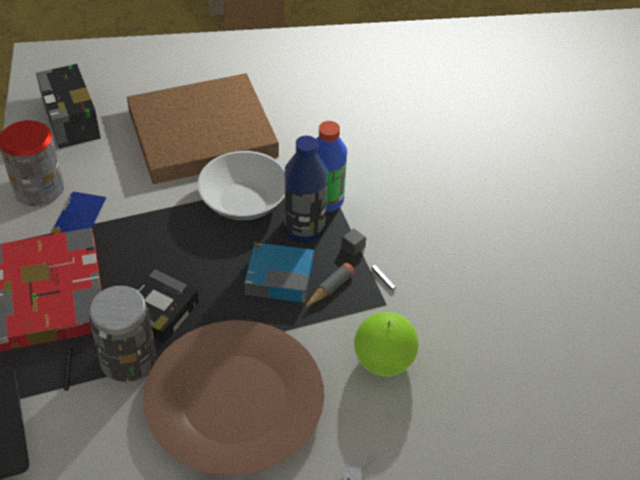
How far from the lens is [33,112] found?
5.098 feet

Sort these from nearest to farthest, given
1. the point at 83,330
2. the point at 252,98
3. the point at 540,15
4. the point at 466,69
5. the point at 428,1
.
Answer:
the point at 83,330 → the point at 252,98 → the point at 466,69 → the point at 540,15 → the point at 428,1

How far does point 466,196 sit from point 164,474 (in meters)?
0.62

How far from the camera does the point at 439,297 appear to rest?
52.28 inches

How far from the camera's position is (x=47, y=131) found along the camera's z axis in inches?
53.73

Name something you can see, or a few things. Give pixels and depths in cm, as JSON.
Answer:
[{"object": "box", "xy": [279, 272], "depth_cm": 131.3}]

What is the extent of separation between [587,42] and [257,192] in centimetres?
69.2

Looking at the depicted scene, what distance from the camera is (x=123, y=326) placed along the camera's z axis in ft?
3.73

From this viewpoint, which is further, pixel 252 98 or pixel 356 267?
pixel 252 98

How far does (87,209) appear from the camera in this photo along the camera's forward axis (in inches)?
55.72

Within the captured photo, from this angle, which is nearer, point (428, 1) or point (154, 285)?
point (154, 285)

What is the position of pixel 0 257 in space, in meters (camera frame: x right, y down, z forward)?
(-0.437, 0.024, 1.318)

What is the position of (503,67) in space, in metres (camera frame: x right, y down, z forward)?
(0.317, -0.298, 1.664)

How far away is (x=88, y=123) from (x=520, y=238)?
67.8 centimetres

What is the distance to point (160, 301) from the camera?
1275 mm

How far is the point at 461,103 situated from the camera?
5.244ft

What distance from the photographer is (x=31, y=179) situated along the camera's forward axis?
1372 millimetres

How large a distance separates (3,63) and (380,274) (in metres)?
2.12
